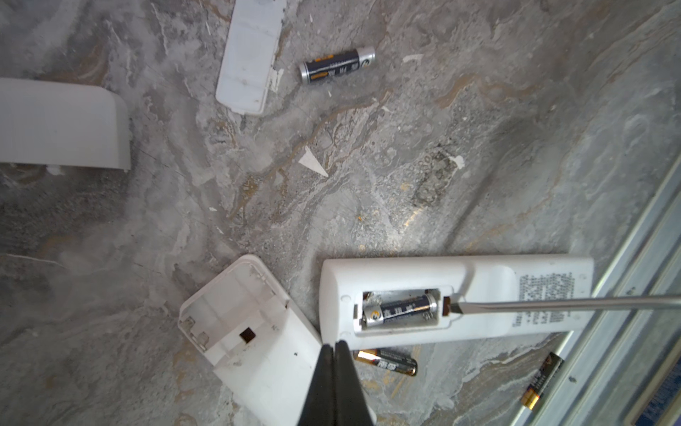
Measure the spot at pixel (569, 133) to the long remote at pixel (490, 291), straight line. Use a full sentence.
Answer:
The long remote at pixel (490, 291) lies at a distance from the spot at pixel (569, 133) of about 118 millimetres.
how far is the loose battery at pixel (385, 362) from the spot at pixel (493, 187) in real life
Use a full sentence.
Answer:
Between the spot at pixel (493, 187) and the loose battery at pixel (385, 362), the distance is 129 millimetres.
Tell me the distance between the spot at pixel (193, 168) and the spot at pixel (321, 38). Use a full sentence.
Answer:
Going straight from the spot at pixel (193, 168) to the spot at pixel (321, 38) covers 99 millimetres.
